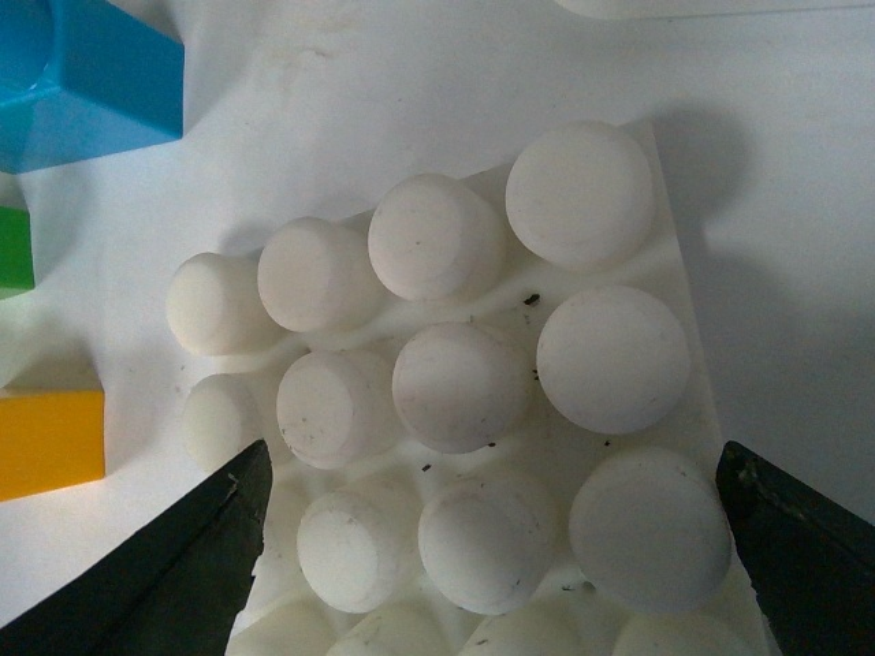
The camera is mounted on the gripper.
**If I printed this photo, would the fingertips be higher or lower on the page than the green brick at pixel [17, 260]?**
Lower.

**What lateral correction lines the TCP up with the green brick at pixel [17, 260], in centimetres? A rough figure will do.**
Left by 17 centimetres.

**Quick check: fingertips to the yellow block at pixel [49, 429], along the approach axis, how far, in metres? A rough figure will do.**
0.06 metres.

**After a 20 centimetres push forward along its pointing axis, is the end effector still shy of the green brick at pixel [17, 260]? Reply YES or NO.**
NO.

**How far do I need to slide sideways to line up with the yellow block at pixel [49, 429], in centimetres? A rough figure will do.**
Left by 14 centimetres.

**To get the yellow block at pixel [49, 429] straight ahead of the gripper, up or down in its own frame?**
Down.

